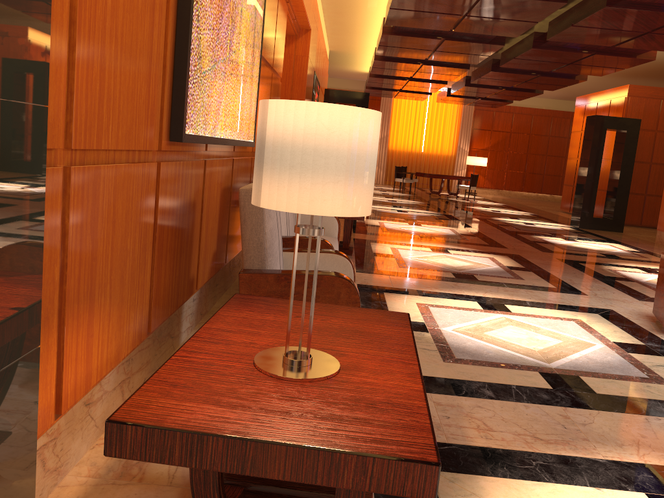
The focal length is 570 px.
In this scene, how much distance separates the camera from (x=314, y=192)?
4.71 ft

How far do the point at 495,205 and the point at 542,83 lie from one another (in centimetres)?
465

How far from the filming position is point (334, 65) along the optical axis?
2044 centimetres

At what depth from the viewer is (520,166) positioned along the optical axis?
24.1 m

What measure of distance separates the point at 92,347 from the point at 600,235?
11.5 metres

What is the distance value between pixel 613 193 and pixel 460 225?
14.3ft

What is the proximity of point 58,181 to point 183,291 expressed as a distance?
1.51 metres

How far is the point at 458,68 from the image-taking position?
42.5 feet

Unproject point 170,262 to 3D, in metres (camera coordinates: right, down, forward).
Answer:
(-0.76, 0.17, 2.73)

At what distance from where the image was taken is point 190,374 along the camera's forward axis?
152cm

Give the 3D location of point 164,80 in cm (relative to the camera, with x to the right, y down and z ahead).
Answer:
(-70, -60, 239)

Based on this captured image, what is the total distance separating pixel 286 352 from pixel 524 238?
8.86 meters

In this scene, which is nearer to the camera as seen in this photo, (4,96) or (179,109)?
(4,96)

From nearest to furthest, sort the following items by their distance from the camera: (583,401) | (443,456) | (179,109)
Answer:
1. (443,456)
2. (179,109)
3. (583,401)

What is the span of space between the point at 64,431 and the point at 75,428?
0.28ft

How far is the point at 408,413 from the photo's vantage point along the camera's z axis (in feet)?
4.65

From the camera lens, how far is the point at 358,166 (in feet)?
4.82

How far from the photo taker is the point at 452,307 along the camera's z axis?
4676mm

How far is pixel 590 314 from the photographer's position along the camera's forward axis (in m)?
4.89

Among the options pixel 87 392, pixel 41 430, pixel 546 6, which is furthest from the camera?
pixel 546 6

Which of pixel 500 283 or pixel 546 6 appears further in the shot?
pixel 546 6

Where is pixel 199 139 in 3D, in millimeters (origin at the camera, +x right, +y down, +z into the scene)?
(-644, -422, 2789)

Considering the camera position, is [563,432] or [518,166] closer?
[563,432]
